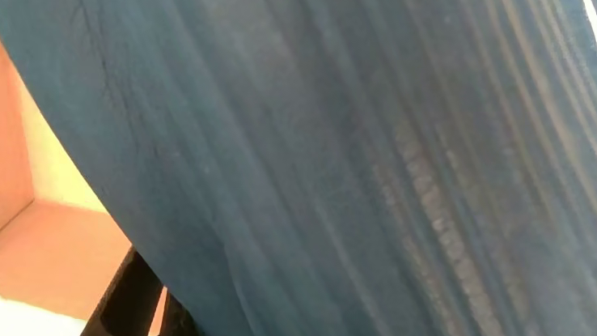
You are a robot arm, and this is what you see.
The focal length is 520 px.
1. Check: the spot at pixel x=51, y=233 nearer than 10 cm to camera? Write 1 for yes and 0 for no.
0
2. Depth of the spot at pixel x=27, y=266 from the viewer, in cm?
33.3
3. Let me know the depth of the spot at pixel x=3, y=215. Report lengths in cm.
35.5
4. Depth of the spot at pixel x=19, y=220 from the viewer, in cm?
36.4
